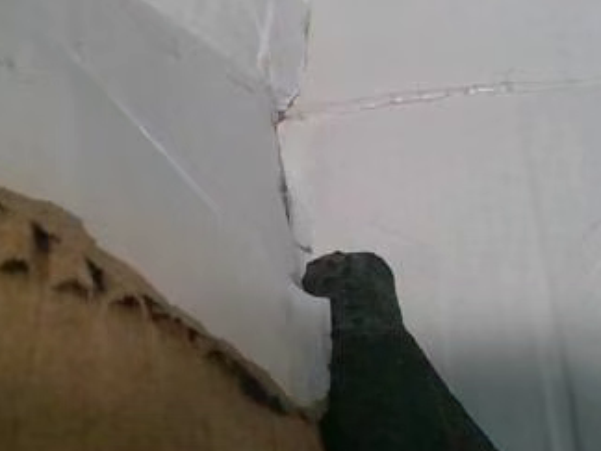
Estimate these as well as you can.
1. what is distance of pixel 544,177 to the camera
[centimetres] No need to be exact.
12
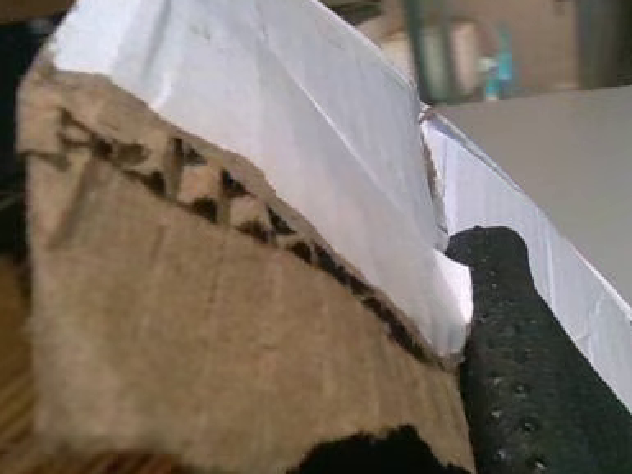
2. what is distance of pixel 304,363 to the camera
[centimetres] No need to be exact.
7
